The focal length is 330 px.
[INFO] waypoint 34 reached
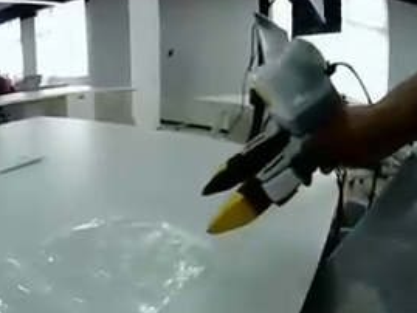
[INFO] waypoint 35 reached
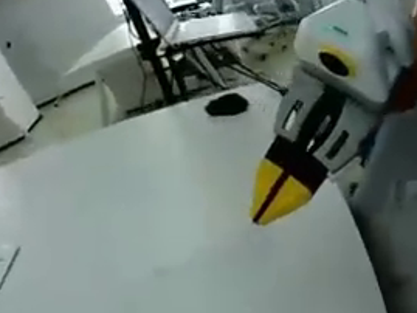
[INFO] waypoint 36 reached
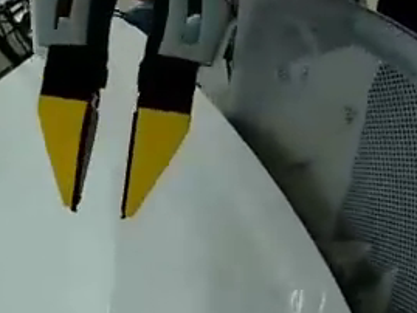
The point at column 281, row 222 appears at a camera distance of 302 mm.
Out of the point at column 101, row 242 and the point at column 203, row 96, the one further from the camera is the point at column 203, row 96.
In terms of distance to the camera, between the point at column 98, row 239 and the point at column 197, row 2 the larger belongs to the point at column 98, row 239.
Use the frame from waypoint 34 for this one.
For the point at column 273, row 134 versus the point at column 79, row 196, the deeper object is the point at column 79, row 196.
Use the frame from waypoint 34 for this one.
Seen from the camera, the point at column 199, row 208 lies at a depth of 473 mm.
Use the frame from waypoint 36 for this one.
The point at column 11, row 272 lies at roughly 333 mm from the camera.
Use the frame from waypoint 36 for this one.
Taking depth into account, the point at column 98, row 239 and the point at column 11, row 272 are 130 mm apart.
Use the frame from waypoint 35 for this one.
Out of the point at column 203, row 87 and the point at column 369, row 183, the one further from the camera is the point at column 203, row 87.
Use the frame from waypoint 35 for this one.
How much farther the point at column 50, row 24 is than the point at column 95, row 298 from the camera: 3710 mm.
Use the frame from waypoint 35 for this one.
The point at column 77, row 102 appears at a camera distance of 4134 mm.
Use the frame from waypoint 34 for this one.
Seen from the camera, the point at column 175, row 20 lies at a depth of 5034 mm.
